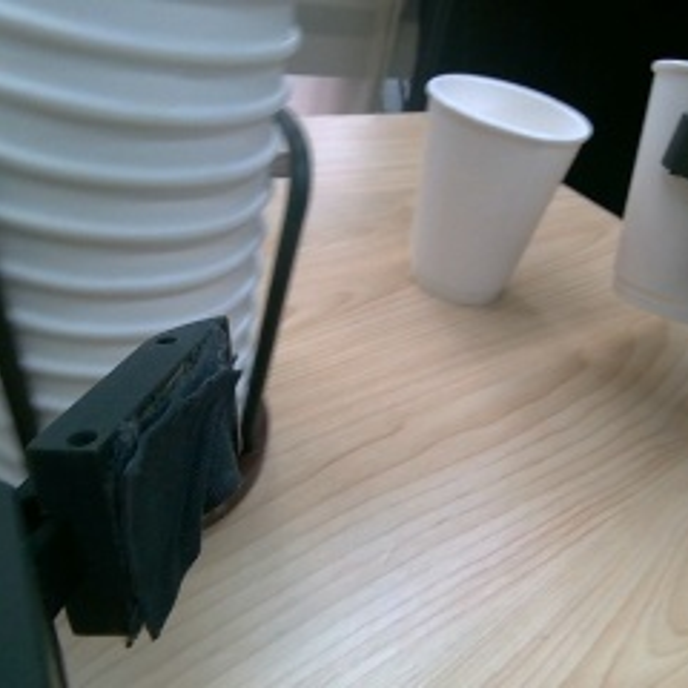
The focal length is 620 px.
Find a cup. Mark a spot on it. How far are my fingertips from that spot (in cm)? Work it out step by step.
Where the fingertips would meet: at (474, 385), depth ~ 11.4 cm
Cup: at (508, 136), depth ~ 29.6 cm
Forward = object depth - fingertip depth = 29.6 - 11.4 = 18.2 cm
Right of the fingertips ~ 3.2 cm
Down from the fingertips ~ -10.7 cm
Total distance = sqrt(forward**2 + right**2 + down**2) = sqrt(18.2**2 + 3.2**2 + (-10.7)**2) = 21.4 cm
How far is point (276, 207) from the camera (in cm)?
40.7
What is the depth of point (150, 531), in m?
0.07
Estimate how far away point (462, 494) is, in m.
0.25
